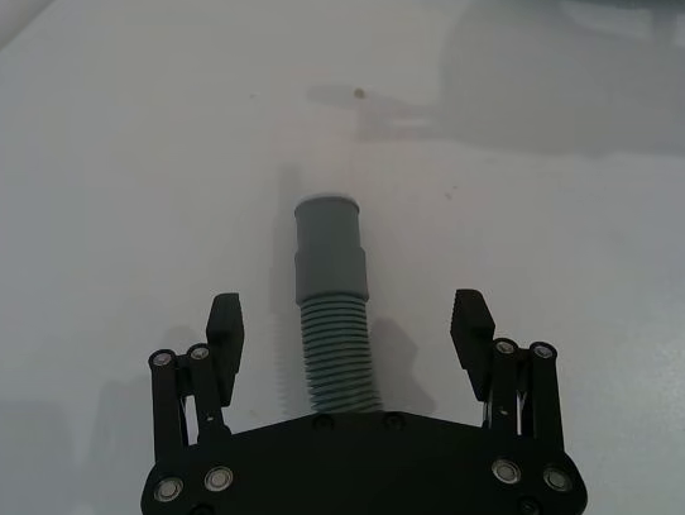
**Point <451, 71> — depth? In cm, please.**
approx. 25 centimetres

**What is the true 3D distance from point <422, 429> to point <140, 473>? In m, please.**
approx. 0.12 metres

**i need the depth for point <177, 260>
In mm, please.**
approx. 200 millimetres

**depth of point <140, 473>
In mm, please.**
approx. 171 millimetres

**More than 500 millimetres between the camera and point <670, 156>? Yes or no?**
no

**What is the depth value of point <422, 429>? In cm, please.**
approx. 11 centimetres

